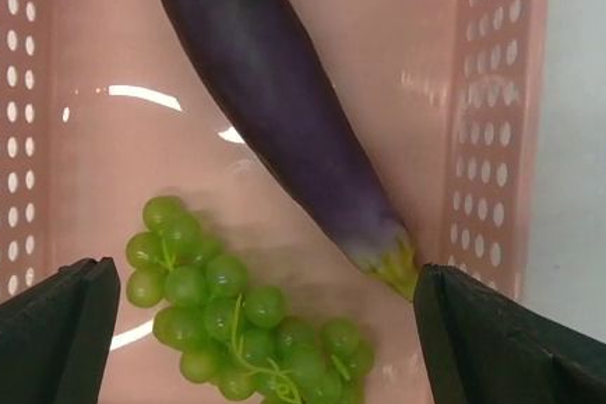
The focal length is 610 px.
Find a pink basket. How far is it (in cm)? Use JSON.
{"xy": [85, 127], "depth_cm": 28.9}
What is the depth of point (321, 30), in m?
0.284
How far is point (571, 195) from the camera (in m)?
0.293
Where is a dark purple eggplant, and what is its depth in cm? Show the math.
Position in the image: (242, 32)
Endpoints: (236, 129), (328, 80)
Span in the image = √((328 - 236)² + (129 - 80)²) = 104 px
Physical span ≈ 4.4 cm
Depth = focal length · physical span / span in the image = 610 · 4.4 / 104 = 25.8 cm
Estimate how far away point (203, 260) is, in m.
0.274
